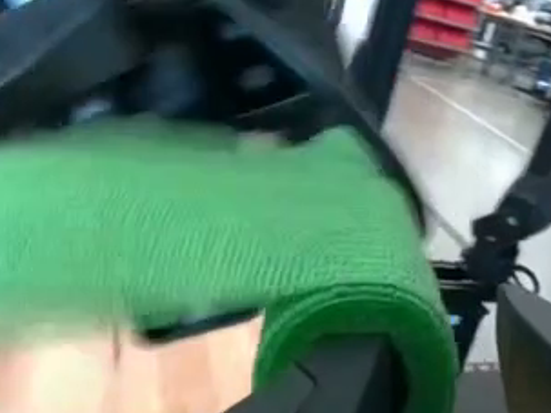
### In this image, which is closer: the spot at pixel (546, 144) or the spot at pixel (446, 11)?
the spot at pixel (546, 144)

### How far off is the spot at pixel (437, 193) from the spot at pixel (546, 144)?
2.61 m

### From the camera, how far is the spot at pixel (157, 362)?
0.55 m

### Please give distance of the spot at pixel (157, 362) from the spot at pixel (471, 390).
1.38 m

